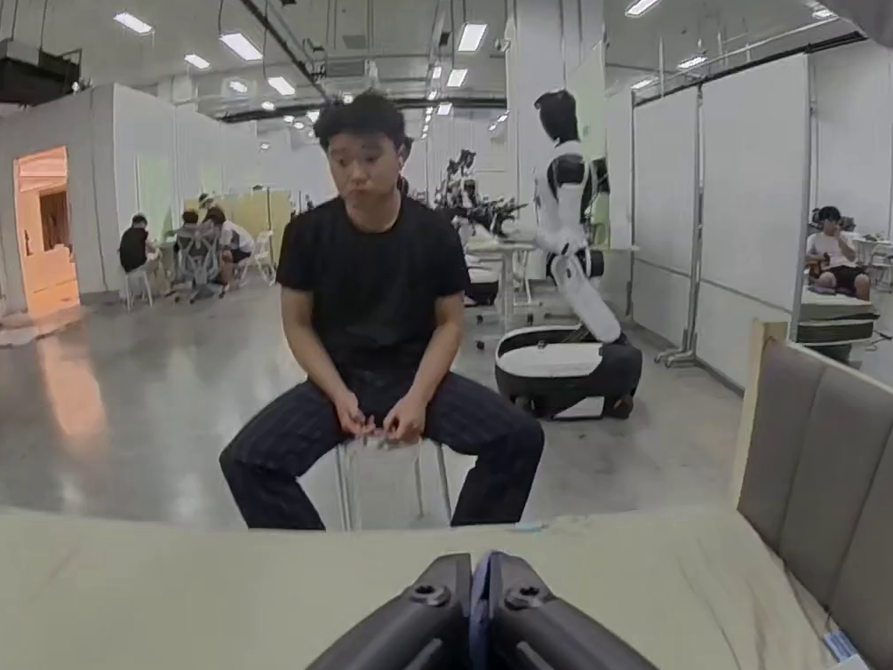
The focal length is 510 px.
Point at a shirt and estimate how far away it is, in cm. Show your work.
Location: (378, 286)
Endpoints: (284, 285), (466, 285)
Span in pixels = 466 - 284 = 182 px
True span ≈ 47.3 cm
Depth = focal length * true span / span in pixels = 510 * 47.3 / 182 = 132.5 cm
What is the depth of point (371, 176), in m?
1.066
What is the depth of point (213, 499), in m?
1.808
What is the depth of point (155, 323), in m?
4.722
